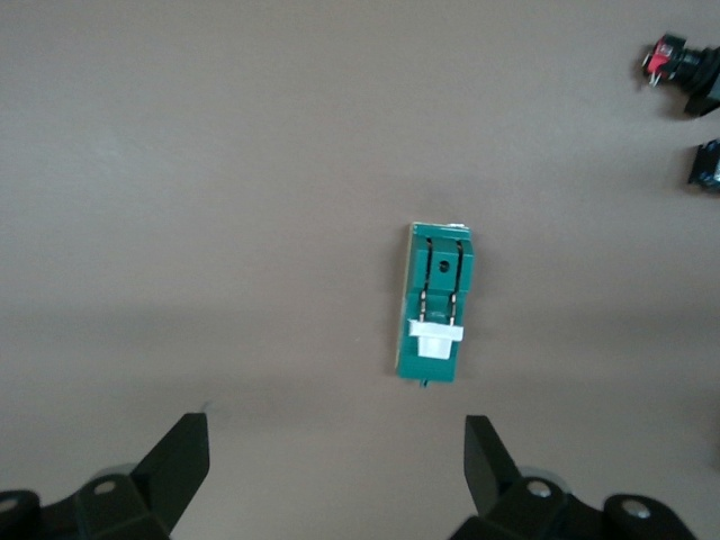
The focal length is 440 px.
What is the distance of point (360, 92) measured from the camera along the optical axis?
1.134 ft

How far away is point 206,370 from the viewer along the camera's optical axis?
0.364m

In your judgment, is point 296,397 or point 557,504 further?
point 296,397

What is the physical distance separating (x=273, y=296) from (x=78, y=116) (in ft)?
0.692

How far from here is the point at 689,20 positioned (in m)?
0.343

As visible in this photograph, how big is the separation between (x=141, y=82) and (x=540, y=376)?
40.5cm

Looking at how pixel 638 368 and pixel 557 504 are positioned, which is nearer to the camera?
pixel 557 504

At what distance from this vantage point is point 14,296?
357 millimetres

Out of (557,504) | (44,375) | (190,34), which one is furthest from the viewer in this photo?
(44,375)

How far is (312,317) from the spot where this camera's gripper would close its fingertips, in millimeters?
202

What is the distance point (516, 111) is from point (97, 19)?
33.8 cm

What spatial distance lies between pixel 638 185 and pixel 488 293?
15.1 centimetres

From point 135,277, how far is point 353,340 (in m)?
0.187

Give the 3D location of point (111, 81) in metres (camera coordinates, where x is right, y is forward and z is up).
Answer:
(-0.199, 0.342, 0.153)

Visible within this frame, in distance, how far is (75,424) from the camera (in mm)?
367

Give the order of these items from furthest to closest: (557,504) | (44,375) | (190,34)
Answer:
1. (44,375)
2. (190,34)
3. (557,504)

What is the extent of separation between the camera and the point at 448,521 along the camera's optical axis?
14.95 inches

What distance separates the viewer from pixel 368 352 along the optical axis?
36.5cm

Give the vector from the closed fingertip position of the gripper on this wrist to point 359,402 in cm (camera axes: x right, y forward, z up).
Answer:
(0.7, 20.5, -4.5)

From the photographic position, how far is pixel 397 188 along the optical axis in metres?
0.353

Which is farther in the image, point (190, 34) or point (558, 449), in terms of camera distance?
point (558, 449)

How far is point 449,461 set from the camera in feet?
1.230

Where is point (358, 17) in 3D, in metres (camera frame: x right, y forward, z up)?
(-0.004, 0.340, 0.202)

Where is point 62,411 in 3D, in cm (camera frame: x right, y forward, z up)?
(-25.5, 36.6, -11.6)

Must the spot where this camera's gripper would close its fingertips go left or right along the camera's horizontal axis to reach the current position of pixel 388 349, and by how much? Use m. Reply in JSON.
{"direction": "right", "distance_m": 0.031}

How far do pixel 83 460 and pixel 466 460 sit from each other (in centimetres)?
36.5

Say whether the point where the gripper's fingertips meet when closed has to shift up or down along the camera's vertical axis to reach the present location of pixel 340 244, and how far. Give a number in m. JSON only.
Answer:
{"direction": "up", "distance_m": 0.087}
